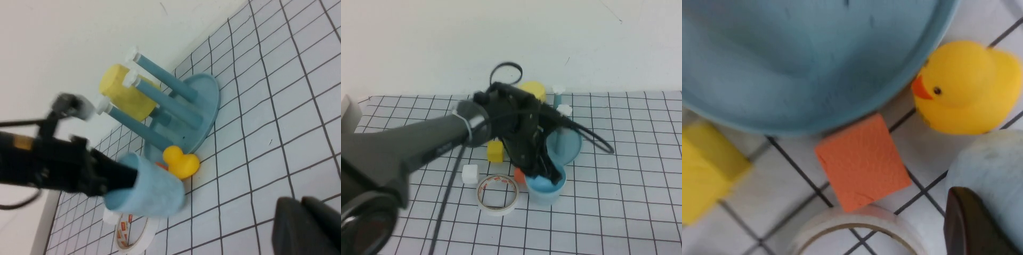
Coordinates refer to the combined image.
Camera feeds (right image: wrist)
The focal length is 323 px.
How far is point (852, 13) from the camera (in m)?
0.184
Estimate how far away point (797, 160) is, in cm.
20.4
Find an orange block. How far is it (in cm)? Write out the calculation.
Pixel: (864, 160)
Opposite edges: (827, 178), (895, 147)
Apparent size = √((895 − 827)² + (178 − 147)²) = 75 px
Physical size ≈ 3.8 cm
Depth = focal length × physical size / apparent size = 323 × 3.8 / 75 = 16.4 cm
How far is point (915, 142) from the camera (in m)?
0.200
